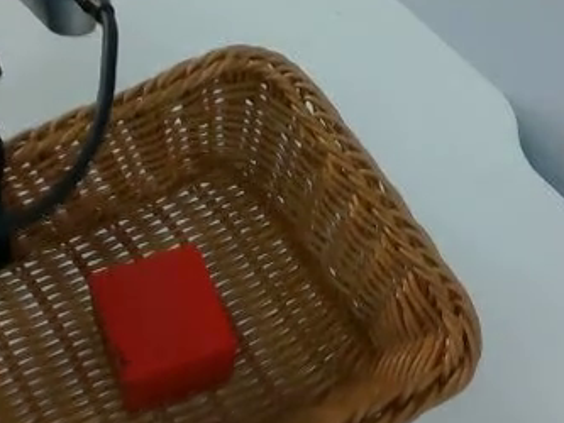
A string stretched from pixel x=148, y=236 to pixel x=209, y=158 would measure 0.06 meters.
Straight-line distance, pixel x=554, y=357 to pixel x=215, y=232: 0.20 meters.
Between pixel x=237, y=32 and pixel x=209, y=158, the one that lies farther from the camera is pixel x=237, y=32.
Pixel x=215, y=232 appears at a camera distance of 0.58 meters.
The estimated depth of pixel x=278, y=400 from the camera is 0.53 meters.
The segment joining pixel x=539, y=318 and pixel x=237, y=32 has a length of 0.26 meters.
